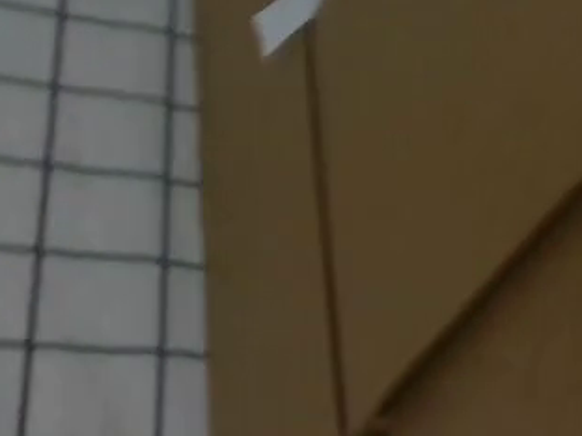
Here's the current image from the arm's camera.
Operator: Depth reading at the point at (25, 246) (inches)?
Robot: 18.4
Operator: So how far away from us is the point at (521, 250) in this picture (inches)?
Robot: 8.1
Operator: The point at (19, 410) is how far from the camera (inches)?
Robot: 16.9
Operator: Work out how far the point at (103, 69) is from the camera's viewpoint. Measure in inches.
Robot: 20.7
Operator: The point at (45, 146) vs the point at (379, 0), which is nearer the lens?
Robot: point at (379, 0)
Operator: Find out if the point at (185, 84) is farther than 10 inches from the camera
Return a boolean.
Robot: true
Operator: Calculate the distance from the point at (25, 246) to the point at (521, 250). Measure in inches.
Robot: 11.8
